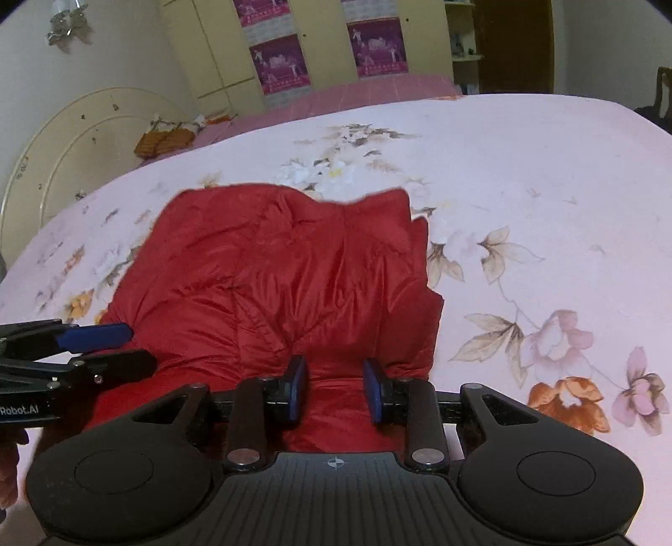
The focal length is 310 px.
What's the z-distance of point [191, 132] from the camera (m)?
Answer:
1.57
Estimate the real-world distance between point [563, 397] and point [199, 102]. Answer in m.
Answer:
2.73
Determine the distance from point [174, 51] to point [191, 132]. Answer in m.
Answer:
0.91
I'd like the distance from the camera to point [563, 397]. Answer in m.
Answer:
0.14
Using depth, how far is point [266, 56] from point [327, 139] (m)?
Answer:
2.03
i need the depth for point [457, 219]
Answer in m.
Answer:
0.26
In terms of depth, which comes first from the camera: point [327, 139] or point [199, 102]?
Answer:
point [327, 139]
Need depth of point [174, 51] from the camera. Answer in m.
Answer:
1.59
